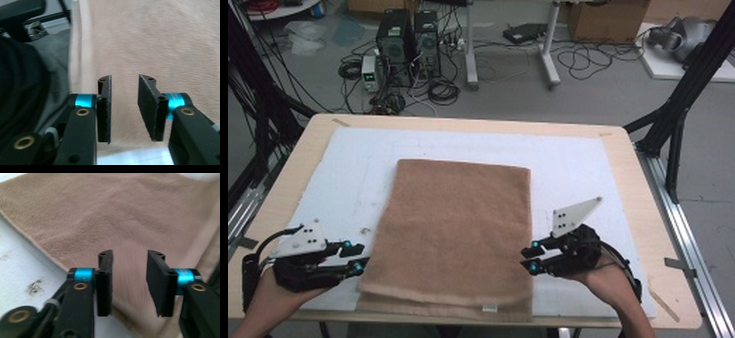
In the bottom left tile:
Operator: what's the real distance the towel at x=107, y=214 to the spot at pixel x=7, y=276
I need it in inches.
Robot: 6.8 in
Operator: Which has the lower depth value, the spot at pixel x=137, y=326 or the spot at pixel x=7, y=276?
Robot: the spot at pixel x=137, y=326
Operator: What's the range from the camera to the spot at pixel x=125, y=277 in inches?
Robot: 7.8 in
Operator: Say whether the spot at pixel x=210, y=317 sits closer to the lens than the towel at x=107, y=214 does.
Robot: yes
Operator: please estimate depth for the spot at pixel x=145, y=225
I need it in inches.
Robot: 9.8 in
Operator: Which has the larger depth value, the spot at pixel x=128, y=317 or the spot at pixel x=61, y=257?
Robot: the spot at pixel x=61, y=257
